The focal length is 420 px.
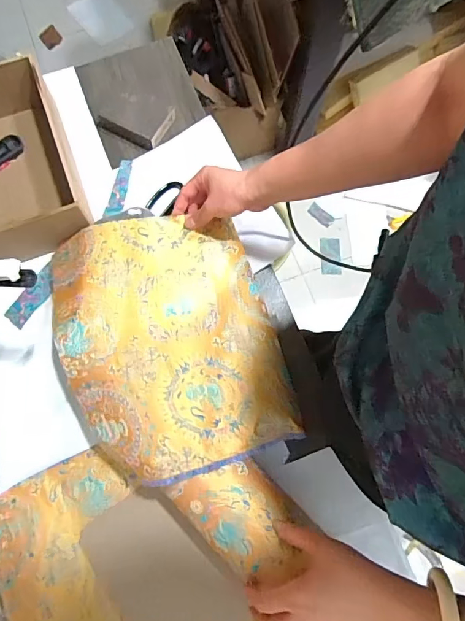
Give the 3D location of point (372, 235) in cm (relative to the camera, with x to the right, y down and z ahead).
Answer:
(43.9, -23.3, 135.0)

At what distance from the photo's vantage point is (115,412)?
490mm

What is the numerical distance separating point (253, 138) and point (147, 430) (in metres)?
1.159

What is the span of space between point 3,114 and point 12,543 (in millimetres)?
621

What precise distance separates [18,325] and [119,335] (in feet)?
0.589

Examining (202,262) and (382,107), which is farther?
(202,262)

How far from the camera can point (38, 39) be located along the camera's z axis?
1.618 meters

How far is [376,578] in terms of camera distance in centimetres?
37.1

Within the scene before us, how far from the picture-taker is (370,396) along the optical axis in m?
0.349

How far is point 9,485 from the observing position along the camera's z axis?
21.03 inches

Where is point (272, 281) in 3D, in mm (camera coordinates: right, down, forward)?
(57, -41, 612)

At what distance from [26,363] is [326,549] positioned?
44.0 centimetres

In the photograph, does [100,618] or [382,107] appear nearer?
[382,107]

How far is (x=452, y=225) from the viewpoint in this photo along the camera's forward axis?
0.739 feet

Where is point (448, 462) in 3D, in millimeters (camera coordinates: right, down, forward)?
(138, 98, 273)

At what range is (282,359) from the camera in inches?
22.46

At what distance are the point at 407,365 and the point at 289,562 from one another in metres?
0.288

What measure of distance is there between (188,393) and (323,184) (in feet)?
0.920

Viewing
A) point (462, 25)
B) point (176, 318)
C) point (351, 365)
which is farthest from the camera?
point (462, 25)

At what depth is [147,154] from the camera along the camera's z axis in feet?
2.191

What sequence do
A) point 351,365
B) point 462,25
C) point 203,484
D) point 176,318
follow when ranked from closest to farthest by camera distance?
point 351,365 → point 203,484 → point 176,318 → point 462,25

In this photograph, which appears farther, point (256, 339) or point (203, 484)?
point (256, 339)

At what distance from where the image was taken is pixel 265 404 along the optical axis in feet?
1.733
